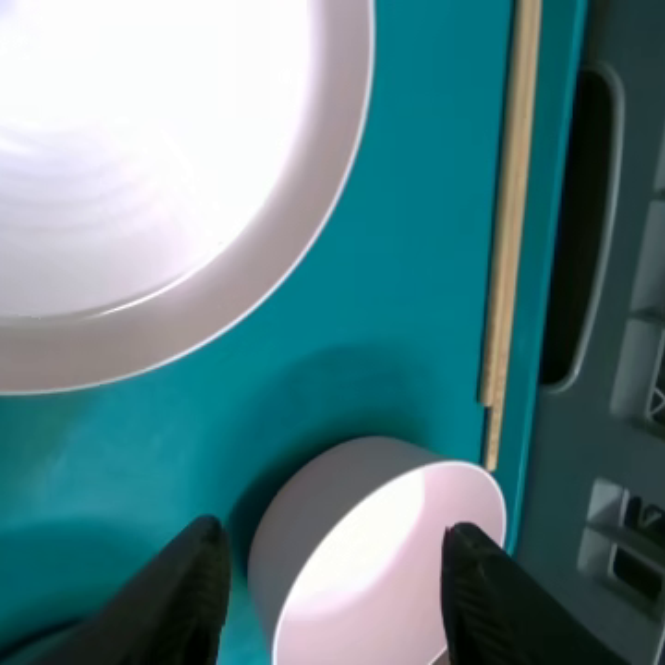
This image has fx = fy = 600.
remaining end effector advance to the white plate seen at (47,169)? 9.5 cm
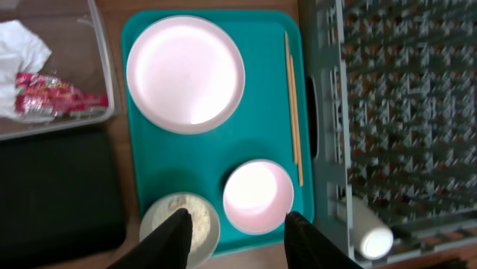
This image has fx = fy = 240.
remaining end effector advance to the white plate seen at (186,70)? 33.8 cm
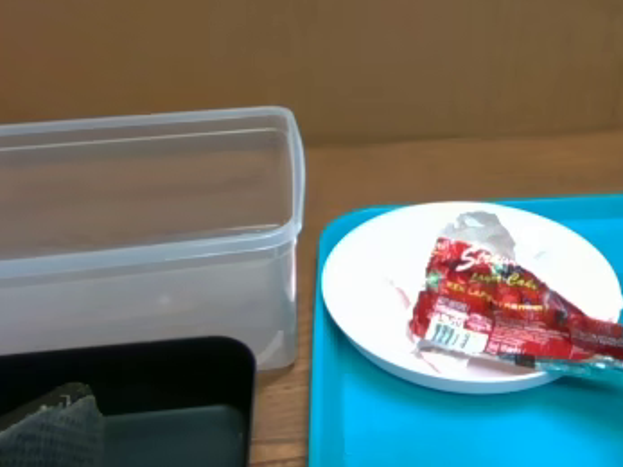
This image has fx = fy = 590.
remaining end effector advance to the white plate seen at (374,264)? 27.7 cm
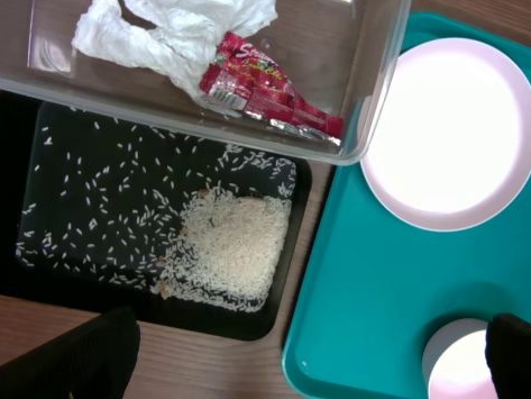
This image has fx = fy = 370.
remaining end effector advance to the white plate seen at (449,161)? 28.4 cm
